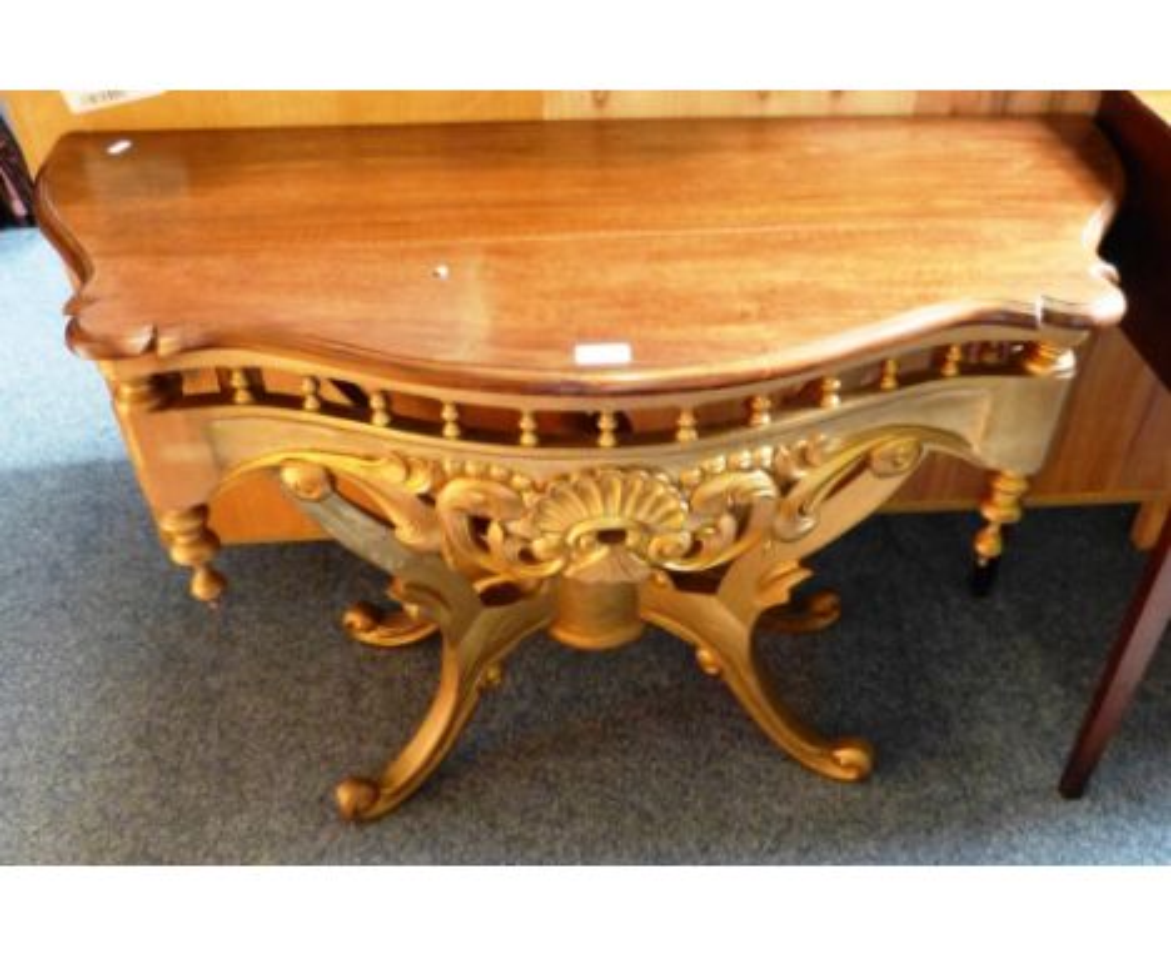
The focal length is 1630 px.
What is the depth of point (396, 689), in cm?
224.2
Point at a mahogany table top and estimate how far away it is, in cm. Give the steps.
Pixel: (579, 246)
Endpoints: (61, 246), (1097, 239)
Size in pixels = sqrt((1097 - 61)^2 + (246 - 239)^2) = 1036 px
Real size: about 106.0 cm
Distance = focal length * real size / size in pixels = 1630 * 106.0 / 1036 = 166.8 cm
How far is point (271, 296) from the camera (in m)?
1.607
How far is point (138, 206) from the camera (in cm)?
172.6
